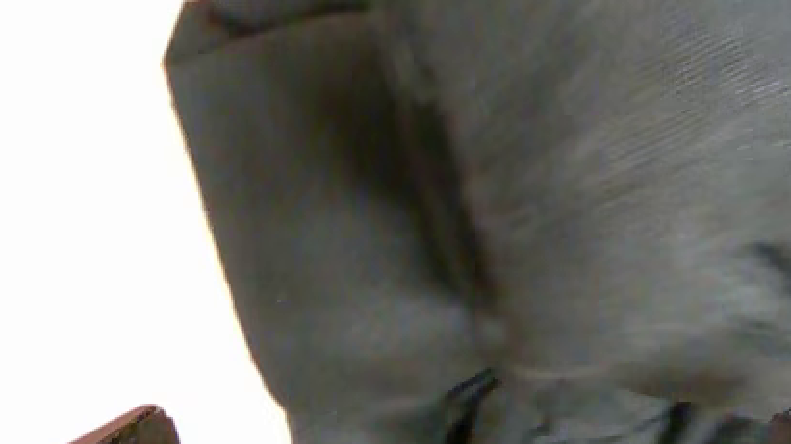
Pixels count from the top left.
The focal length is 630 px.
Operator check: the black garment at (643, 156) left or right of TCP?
right
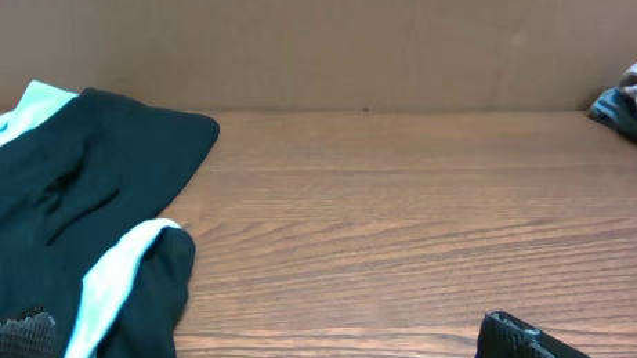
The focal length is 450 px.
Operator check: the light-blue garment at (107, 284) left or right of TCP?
left
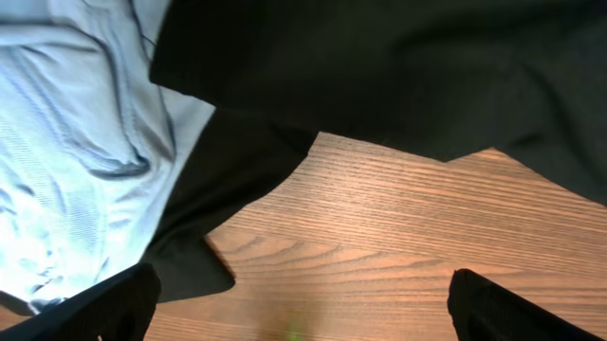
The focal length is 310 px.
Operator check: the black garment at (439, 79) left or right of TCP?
right
